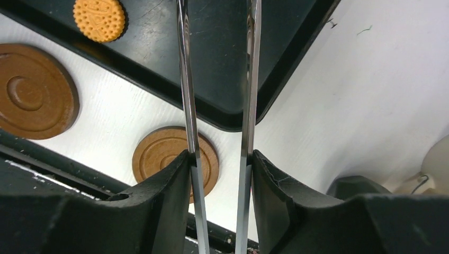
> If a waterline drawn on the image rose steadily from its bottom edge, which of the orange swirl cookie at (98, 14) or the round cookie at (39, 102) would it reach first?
the round cookie
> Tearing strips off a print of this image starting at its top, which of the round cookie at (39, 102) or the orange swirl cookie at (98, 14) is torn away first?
the orange swirl cookie
